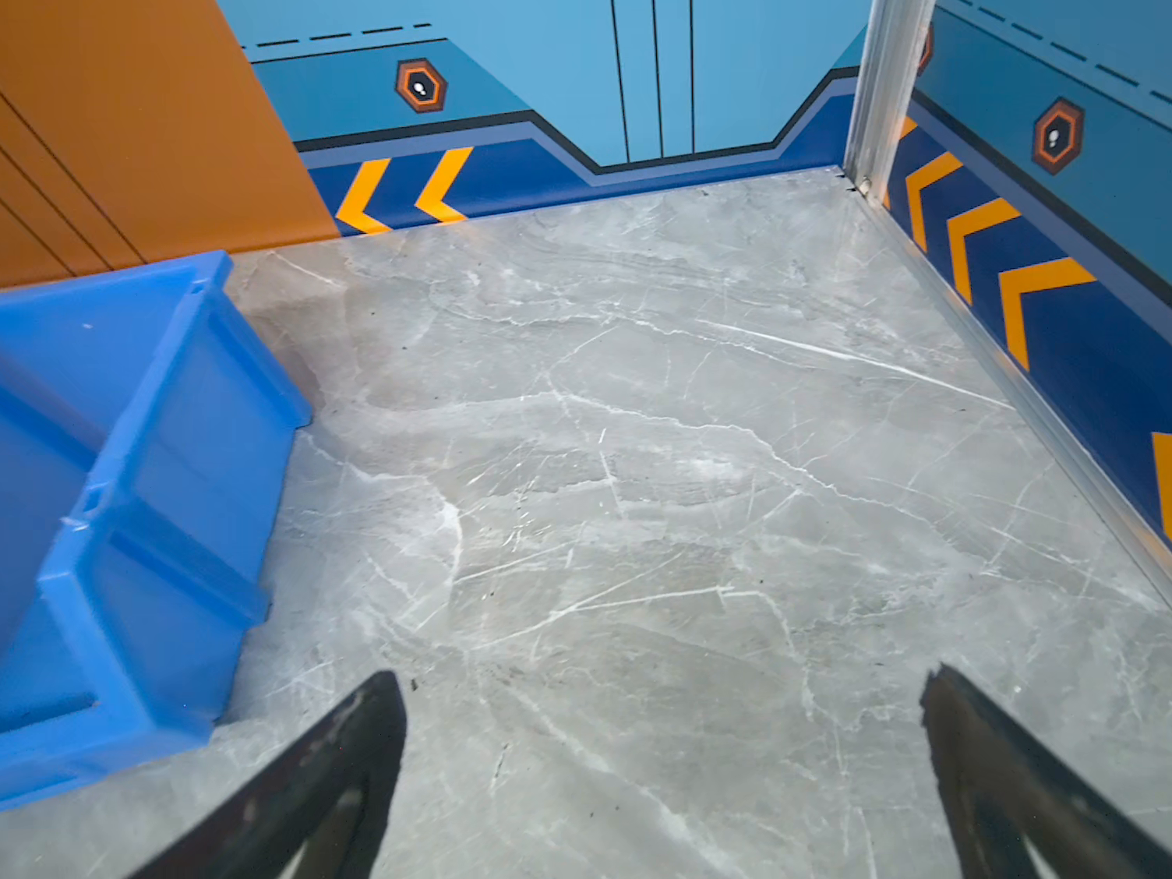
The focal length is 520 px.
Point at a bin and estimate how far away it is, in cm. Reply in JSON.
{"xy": [60, 572], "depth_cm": 18.8}
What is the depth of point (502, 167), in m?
0.56
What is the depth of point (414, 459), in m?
0.35
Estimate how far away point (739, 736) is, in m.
0.24
